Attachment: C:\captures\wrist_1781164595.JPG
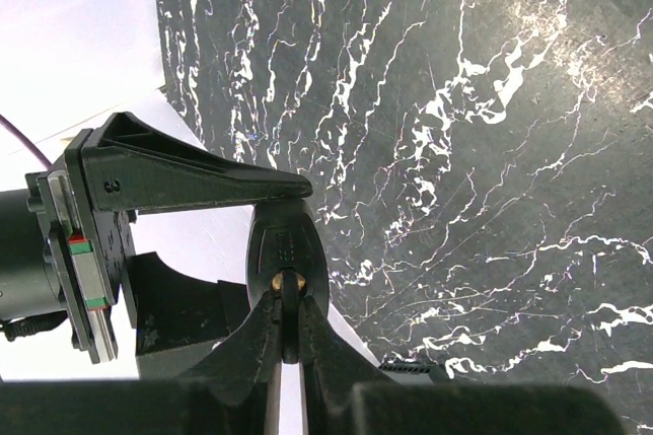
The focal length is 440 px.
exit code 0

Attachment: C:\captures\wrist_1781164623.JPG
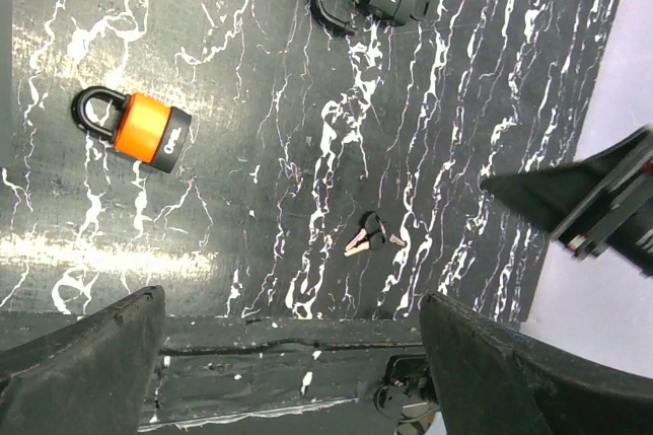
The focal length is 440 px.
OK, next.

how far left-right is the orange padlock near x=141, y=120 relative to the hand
Looks like 104 millimetres to the left.

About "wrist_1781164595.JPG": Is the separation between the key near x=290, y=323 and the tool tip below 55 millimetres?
yes

